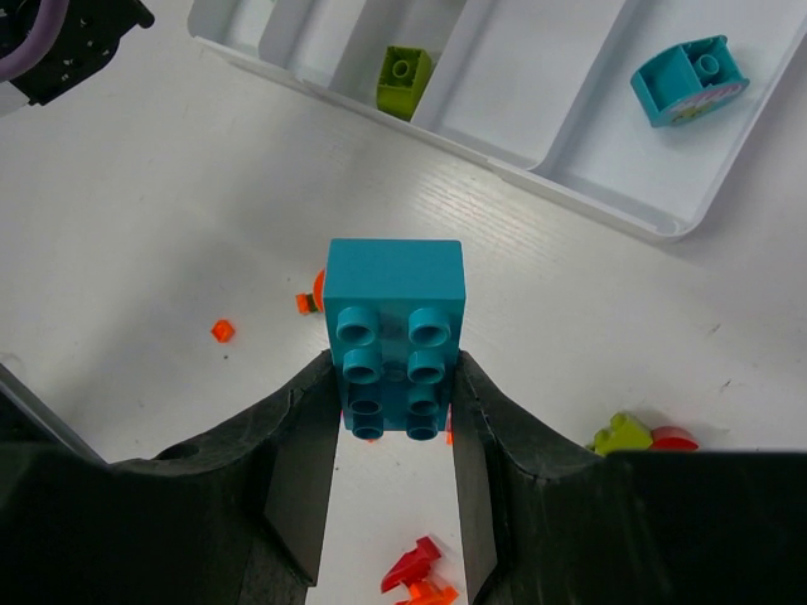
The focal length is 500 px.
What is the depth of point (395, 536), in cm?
40.1
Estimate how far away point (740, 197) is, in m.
0.32
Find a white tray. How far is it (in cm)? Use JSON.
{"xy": [527, 97], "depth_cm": 36.2}
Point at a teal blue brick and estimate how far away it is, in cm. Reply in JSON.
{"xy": [394, 296], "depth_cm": 10.9}
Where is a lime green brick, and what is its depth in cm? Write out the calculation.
Location: (405, 76)
Edges: (393, 115), (412, 49)
Size in pixels = sqrt((412 - 393)^2 + (115 - 49)^2) = 69 px
Actual size ≈ 5.1 cm
Distance = focal length * actual size / size in pixels = 500 * 5.1 / 69 = 37.0 cm
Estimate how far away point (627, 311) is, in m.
0.34
